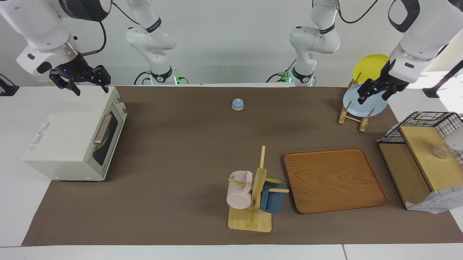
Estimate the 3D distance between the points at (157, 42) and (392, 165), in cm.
121.3
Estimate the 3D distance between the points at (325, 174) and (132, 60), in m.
1.66
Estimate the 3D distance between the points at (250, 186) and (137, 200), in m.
0.48
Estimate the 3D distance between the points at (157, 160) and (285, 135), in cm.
59.4
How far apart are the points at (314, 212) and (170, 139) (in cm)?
68.5
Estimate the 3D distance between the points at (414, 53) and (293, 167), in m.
0.57
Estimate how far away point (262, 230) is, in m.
0.81
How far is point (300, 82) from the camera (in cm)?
132.4
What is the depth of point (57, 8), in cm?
50.2
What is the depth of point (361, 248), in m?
0.79
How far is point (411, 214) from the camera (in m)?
0.86
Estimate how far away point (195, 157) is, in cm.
98.6
